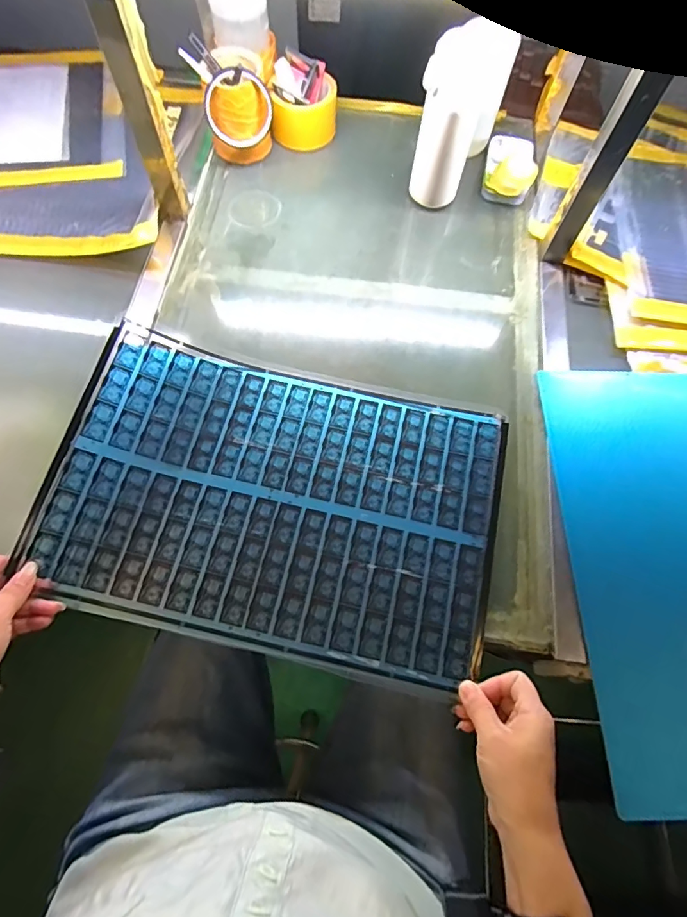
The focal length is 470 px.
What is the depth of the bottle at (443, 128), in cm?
59.4
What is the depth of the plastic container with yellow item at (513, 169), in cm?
67.8
